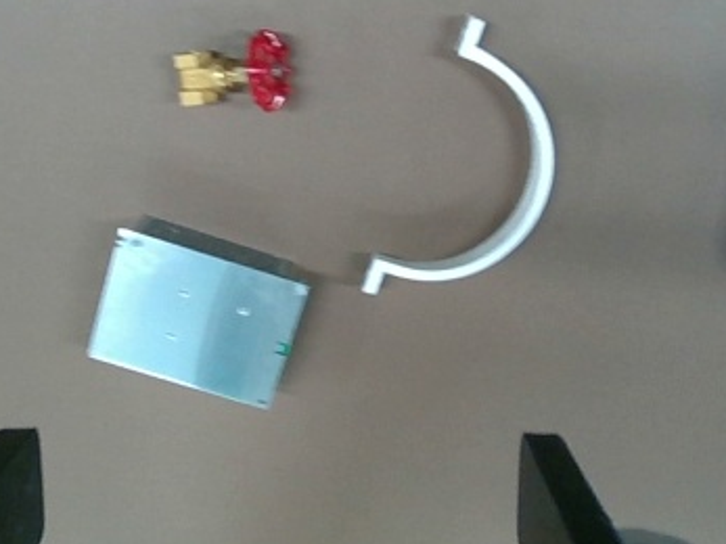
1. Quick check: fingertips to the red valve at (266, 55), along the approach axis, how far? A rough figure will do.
35 centimeters
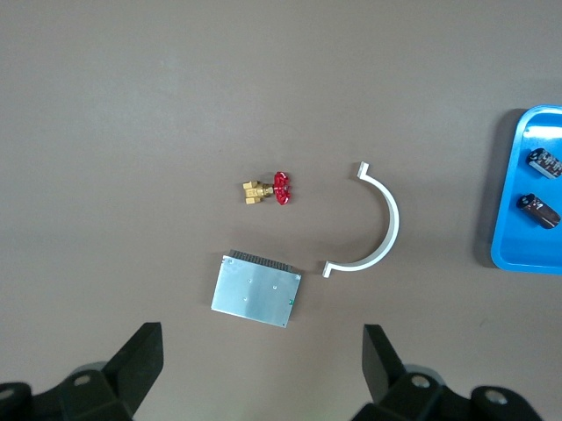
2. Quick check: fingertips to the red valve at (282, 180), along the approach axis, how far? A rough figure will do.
36 centimeters
